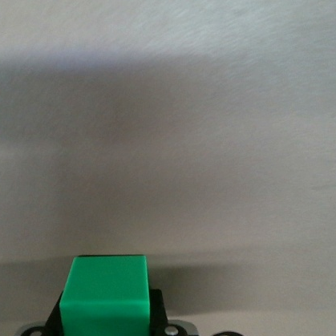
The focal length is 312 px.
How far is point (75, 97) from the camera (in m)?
0.12
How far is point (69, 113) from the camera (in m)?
0.12
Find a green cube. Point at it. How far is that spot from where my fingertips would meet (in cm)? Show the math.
Where the fingertips would meet: at (111, 306), depth ~ 16.4 cm
Green cube: at (106, 312), depth ~ 11.5 cm
Forward = object depth - fingertip depth = 11.5 - 16.4 = -4.9 cm
Right of the fingertips ~ 0.1 cm
Down from the fingertips ~ -1.5 cm
Distance = sqrt(forward**2 + right**2 + down**2) = sqrt((-4.9)**2 + 0.1**2 + (-1.5)**2) = 5.1 cm
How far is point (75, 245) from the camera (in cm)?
14.8
